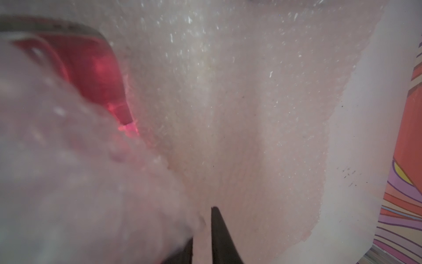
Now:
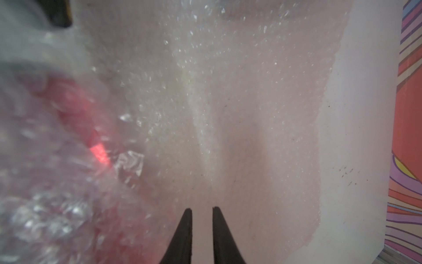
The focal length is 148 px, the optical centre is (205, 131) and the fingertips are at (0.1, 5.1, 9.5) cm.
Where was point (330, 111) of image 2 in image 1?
[343, 111]
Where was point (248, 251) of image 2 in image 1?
[250, 243]
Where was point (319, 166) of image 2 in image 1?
[325, 165]
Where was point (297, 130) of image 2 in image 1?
[309, 127]
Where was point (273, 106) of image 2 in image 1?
[290, 101]
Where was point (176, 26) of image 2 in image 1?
[202, 4]
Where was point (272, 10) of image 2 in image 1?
out of view
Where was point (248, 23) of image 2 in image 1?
[279, 8]
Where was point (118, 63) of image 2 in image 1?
[138, 39]
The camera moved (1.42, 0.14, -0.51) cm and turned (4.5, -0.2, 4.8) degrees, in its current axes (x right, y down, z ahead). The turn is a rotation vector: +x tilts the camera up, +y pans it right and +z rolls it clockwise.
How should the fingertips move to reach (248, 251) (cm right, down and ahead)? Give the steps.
Same point in image 1: (250, 243)
Lens distortion: small, but non-square pixels can throw off triangulation
Depth by eye ≈ 18.7 cm
Right of the camera ≈ 5.4 cm
Down from the camera ≈ 14.2 cm
From the fingertips = (right, down, depth) - fingertips = (5.4, 14.2, 18.7) - (0.1, 5.1, 9.5) = (5.3, 9.1, 9.2) cm
Between the fingers? no
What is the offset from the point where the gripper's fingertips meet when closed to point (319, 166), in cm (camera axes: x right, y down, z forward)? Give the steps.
Same point in image 1: (325, 165)
Lens distortion: small
Without the rotation = (325, 165) rotated by (-4.5, 0.2, -4.8) degrees = (331, 167)
Disparity in x = 331 - 319 = 12 px
Pixels from centre = 331 - 205 = 126 px
Depth = (focal length * move right - pixels from centre * move ahead) / disparity = (148 * 1.42 - 126 * (-0.51)) / 12 = (210.16 - (-64.26)) / 12 = 274.42 / 12 = 22.9 cm
Right of the camera ≈ 17.8 cm
Down from the camera ≈ 5.0 cm
From the fingertips = (right, down, depth) - fingertips = (17.8, 5.0, 22.9) - (0.1, 5.1, 9.5) = (17.7, -0.1, 13.4) cm
Between the fingers? no
